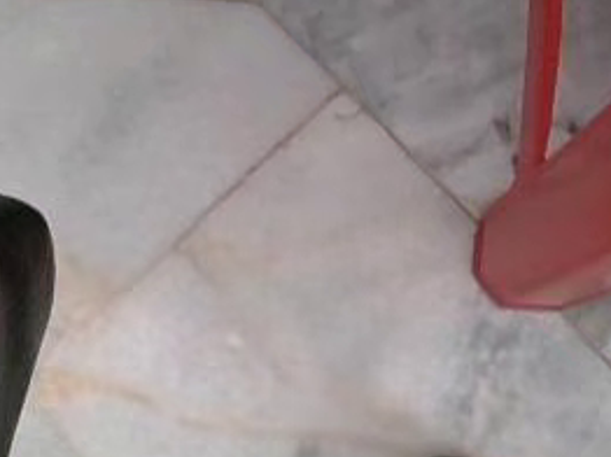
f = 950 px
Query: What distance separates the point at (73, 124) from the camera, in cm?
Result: Maybe 68.1 cm.
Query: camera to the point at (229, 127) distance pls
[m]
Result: The camera is 0.674 m from the point at (229, 127).
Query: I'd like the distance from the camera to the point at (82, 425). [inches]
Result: Looks like 25.8 in.
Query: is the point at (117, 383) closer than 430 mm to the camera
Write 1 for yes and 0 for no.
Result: 0
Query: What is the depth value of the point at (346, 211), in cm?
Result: Looks like 66.3 cm.
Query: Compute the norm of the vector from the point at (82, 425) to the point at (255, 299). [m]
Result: Roughly 0.146 m in a straight line.
